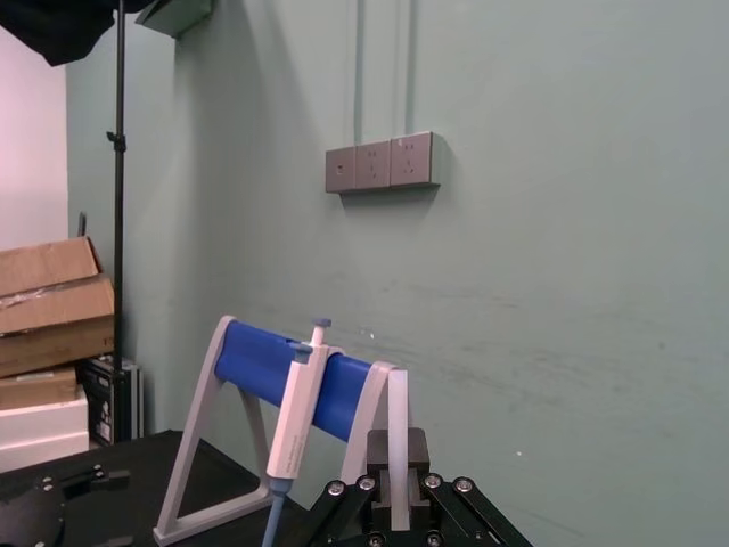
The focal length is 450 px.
Prompt: The point at (500,186) or the point at (179,320): which one is farther away from the camera?
Response: point at (179,320)

Prompt: Determine whether the point at (689,367) or the point at (267,251) is closer to the camera.
Response: point at (689,367)

Prompt: Depth of the point at (612,411) from the viewer (mm)?
Response: 611

